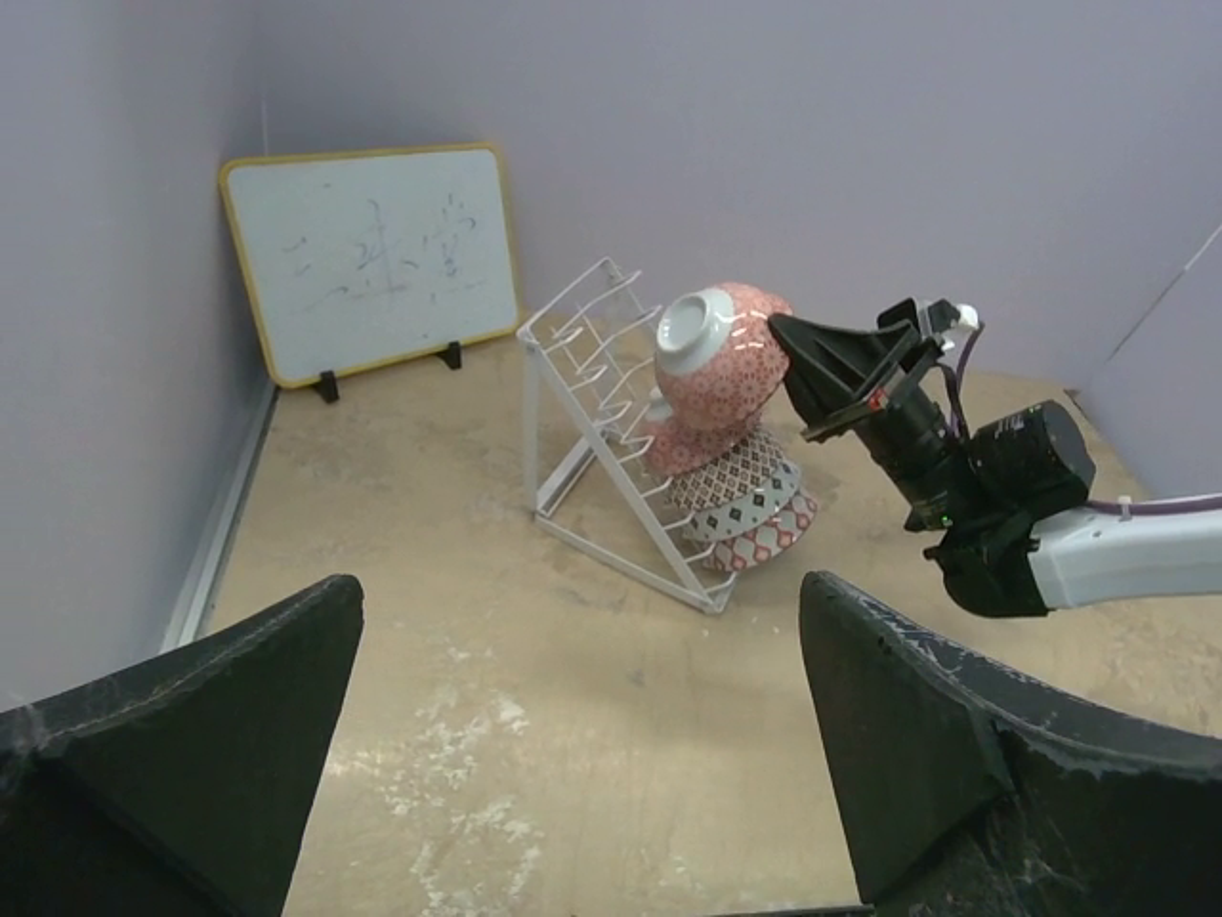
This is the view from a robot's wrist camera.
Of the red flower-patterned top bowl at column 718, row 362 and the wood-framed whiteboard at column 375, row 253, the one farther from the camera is the wood-framed whiteboard.
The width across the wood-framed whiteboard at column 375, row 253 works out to 210 millimetres.
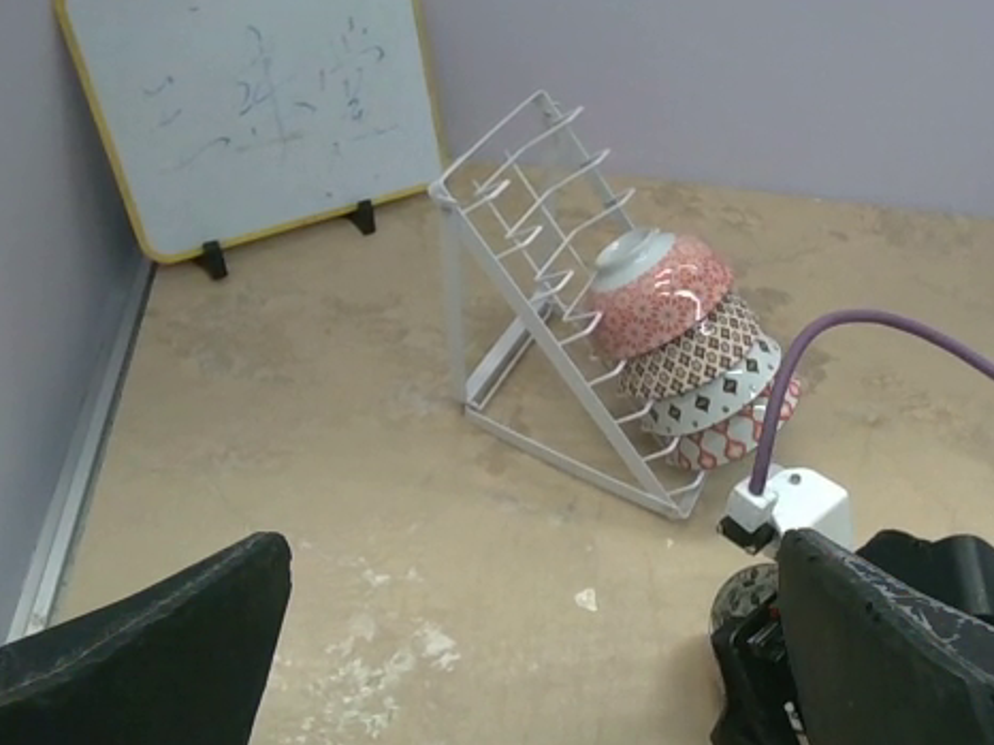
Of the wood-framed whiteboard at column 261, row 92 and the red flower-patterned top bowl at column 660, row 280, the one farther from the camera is the wood-framed whiteboard.
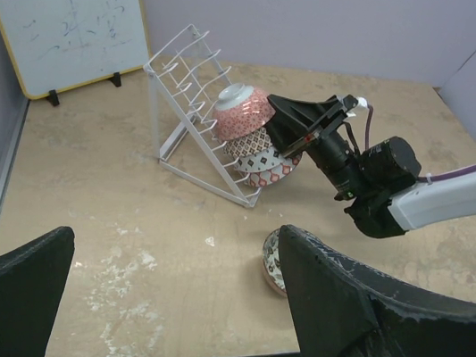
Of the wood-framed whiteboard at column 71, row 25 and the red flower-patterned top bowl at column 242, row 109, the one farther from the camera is the wood-framed whiteboard.
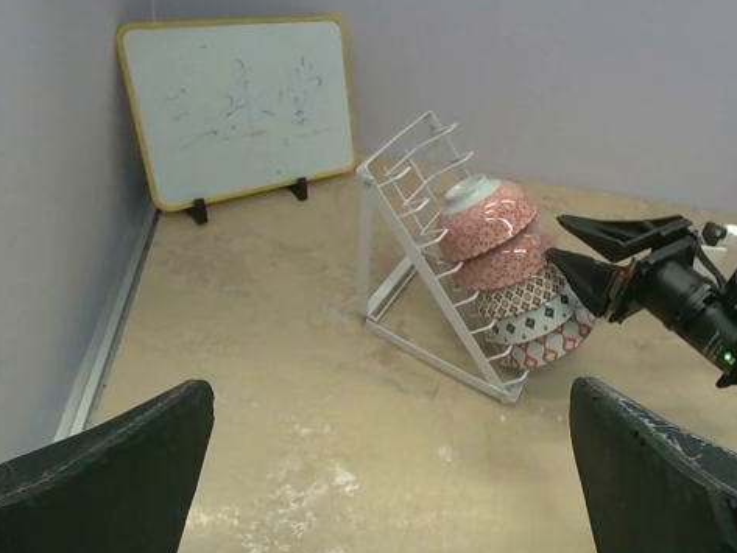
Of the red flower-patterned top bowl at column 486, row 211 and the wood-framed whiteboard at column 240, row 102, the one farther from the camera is the wood-framed whiteboard.
